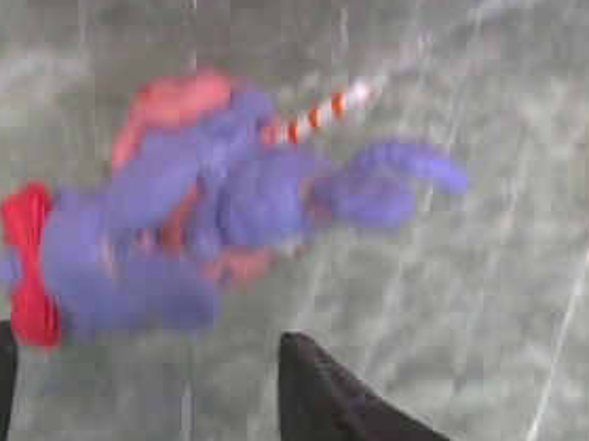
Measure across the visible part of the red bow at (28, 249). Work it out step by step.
Physical size ≈ 4.2 cm
Endpoints: (24, 187), (36, 345)
Size in pixels = sqrt((36 - 24)^2 + (345 - 187)^2) = 158 px
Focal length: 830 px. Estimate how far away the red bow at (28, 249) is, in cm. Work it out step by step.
Distance = focal length * physical size / size in pixels = 830 * 4.2 / 158 = 22.1 cm
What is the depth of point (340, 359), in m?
0.27
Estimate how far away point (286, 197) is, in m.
0.21
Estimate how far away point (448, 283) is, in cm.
28.8
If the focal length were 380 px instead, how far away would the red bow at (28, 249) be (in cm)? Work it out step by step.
Distance = focal length * physical size / size in pixels = 380 * 4.2 / 158 = 10.1 cm
